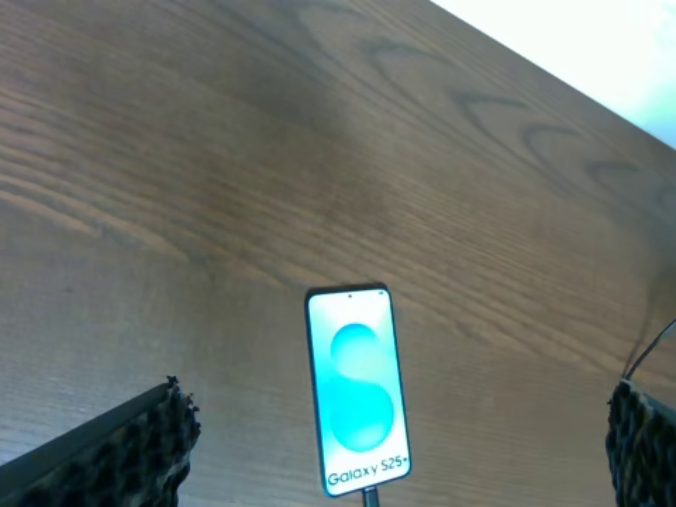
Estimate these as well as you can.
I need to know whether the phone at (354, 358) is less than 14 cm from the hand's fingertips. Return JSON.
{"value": false}
